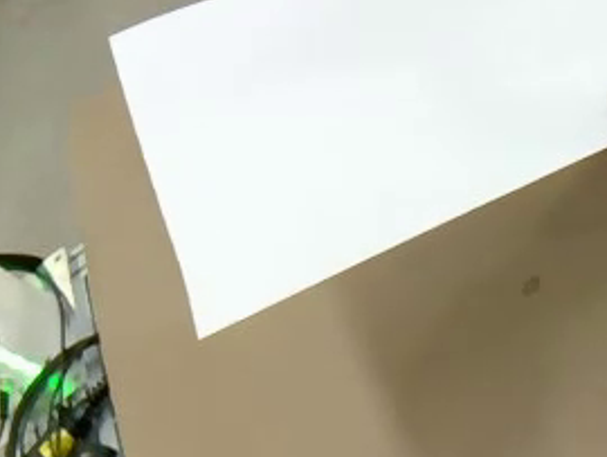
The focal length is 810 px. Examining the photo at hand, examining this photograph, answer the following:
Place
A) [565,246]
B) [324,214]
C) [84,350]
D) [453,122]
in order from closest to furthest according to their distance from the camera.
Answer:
[324,214] < [453,122] < [565,246] < [84,350]

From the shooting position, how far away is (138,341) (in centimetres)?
73.0

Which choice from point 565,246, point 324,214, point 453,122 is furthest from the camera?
point 565,246

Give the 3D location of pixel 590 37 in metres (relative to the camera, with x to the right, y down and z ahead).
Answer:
(0.144, -0.102, 0.393)

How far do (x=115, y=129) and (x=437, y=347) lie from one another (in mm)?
532

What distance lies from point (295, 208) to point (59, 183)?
7.950 feet

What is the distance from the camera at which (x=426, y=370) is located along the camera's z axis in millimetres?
561

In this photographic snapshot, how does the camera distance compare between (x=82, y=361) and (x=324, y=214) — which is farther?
(x=82, y=361)

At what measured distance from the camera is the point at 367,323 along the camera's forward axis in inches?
23.98

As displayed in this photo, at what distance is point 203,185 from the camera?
14.05 inches

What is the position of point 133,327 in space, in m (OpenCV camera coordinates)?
(-0.160, 0.088, 0.741)

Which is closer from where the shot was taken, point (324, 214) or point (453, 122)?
point (324, 214)

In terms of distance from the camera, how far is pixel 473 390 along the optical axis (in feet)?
1.751

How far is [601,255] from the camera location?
538 millimetres

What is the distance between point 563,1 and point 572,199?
20.0cm

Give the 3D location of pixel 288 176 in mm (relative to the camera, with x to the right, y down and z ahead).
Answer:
(-7, -22, 352)

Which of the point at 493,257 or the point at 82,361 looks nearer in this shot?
the point at 493,257

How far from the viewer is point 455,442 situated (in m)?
0.519

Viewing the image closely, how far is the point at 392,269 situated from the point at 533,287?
0.387 feet

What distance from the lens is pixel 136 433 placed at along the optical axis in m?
0.671

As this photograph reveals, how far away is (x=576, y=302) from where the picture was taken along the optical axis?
0.529m

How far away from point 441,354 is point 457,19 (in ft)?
0.818

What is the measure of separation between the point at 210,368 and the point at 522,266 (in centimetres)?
27.1
